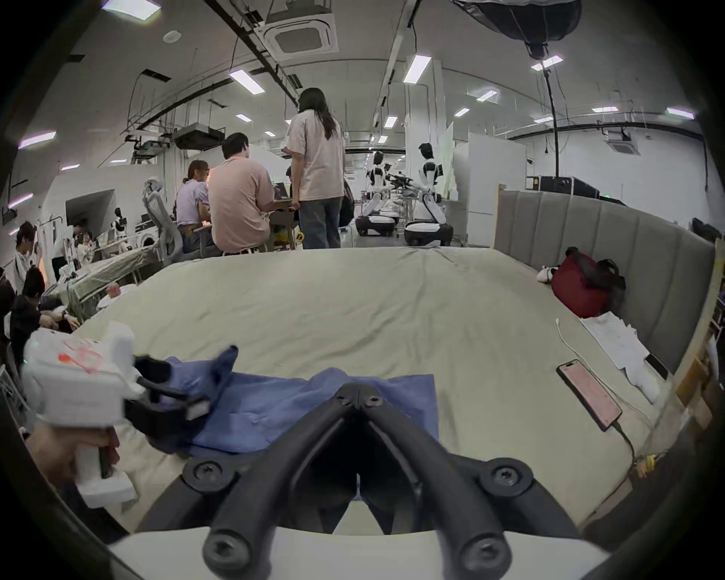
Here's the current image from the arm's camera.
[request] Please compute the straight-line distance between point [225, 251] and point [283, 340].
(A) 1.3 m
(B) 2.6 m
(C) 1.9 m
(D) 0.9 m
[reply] A
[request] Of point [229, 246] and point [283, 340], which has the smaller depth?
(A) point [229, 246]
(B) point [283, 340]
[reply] B
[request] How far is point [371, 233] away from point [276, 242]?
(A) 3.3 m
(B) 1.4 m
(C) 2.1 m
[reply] C
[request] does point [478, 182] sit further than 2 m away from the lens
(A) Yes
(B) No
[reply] A
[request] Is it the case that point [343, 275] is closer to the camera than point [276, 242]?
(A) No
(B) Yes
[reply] B
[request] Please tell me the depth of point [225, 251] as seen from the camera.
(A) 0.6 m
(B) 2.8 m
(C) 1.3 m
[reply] C
